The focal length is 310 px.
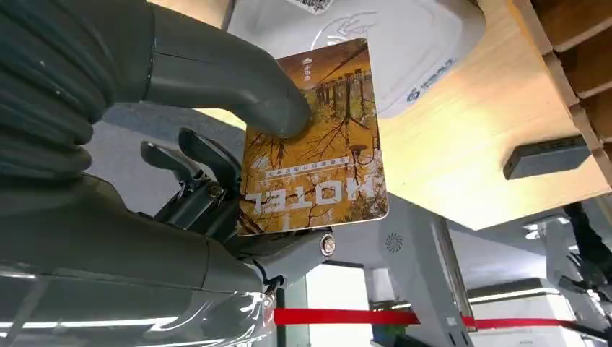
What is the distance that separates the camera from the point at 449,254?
181.7 cm

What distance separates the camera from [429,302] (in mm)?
1238

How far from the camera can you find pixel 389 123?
27.1 cm

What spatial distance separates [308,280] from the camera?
328.1 cm

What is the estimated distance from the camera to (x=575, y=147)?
29.6 centimetres

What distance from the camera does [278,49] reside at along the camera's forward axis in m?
0.17

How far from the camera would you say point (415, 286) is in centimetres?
130.0
